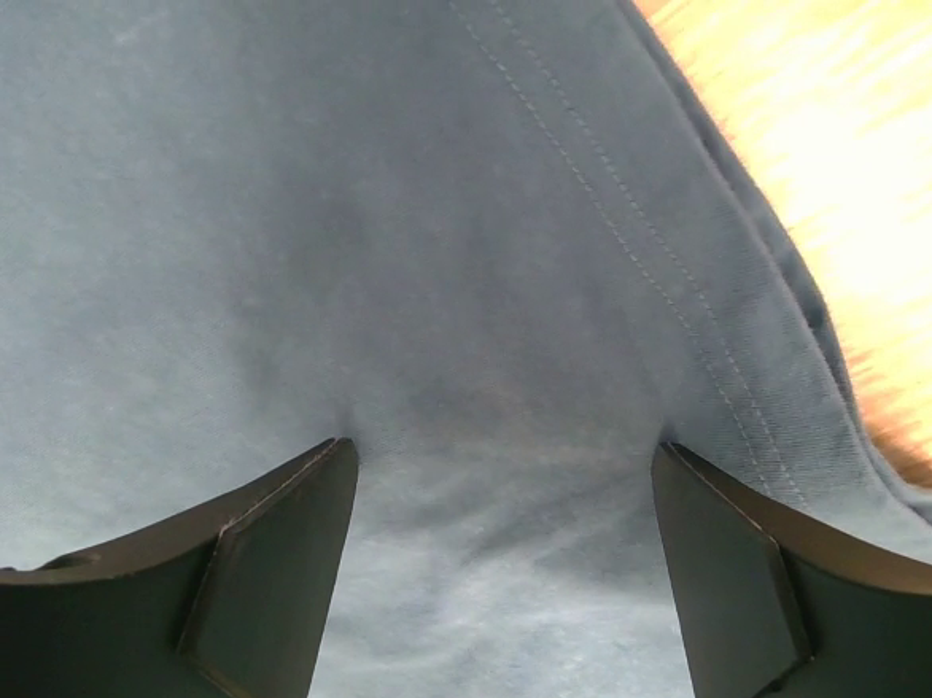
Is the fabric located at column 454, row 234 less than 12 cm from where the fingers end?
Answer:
yes
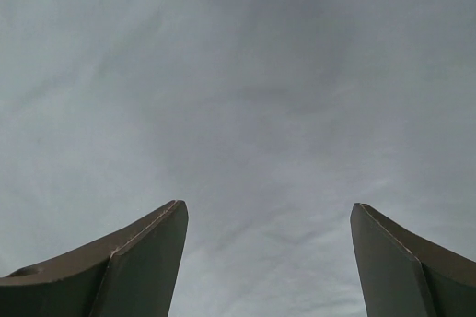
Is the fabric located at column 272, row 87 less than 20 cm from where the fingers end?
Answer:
yes
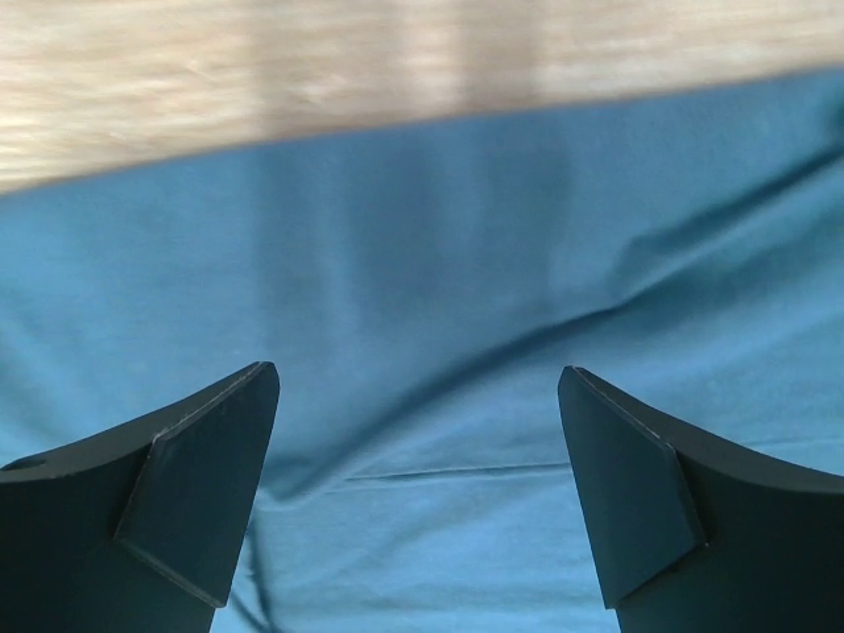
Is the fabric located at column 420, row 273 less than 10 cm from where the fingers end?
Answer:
yes
